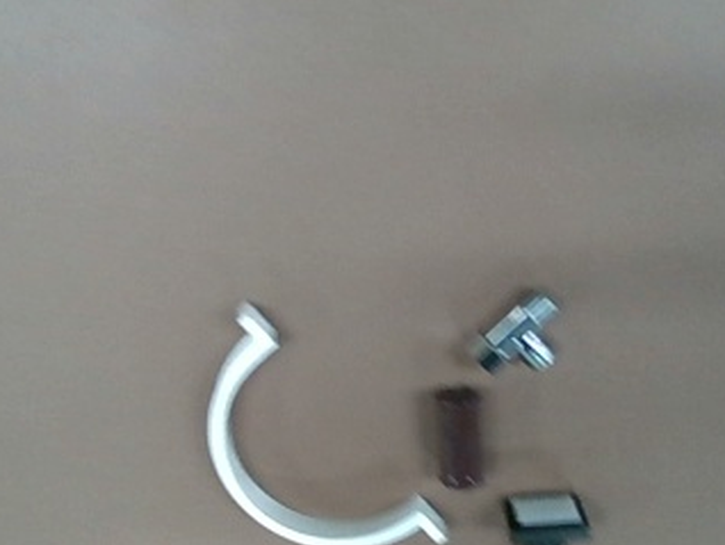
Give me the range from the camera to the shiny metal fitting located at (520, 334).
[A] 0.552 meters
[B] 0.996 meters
[A] 0.552 meters

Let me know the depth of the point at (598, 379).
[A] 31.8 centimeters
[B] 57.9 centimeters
[B] 57.9 centimeters

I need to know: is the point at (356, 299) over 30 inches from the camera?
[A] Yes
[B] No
[B] No

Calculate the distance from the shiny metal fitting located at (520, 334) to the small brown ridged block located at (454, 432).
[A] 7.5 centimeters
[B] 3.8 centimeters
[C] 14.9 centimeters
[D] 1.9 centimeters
[A] 7.5 centimeters

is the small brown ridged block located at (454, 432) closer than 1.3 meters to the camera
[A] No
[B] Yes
[B] Yes

